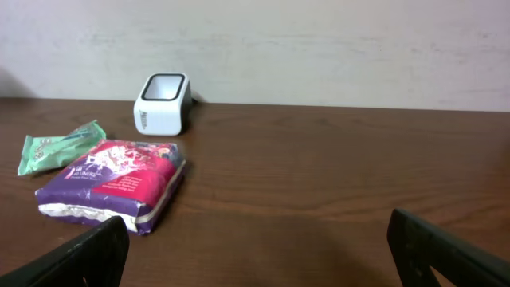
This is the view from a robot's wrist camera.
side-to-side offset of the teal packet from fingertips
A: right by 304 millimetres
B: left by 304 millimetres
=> B
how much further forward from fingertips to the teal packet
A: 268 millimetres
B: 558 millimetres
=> A
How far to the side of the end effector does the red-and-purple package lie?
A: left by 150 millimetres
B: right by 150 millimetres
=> A
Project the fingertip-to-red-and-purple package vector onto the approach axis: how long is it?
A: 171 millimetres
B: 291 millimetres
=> A
